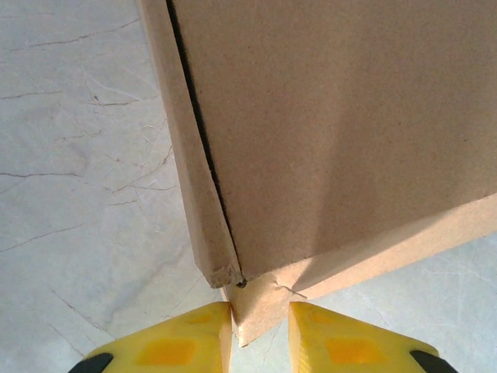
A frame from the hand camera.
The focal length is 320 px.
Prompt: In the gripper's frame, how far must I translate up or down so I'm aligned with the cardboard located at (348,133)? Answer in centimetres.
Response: Go 5.3 centimetres up.

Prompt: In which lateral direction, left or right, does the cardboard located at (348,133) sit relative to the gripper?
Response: Confirmed: right.

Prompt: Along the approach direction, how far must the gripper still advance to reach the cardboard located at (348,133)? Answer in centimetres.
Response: 0.6 centimetres.

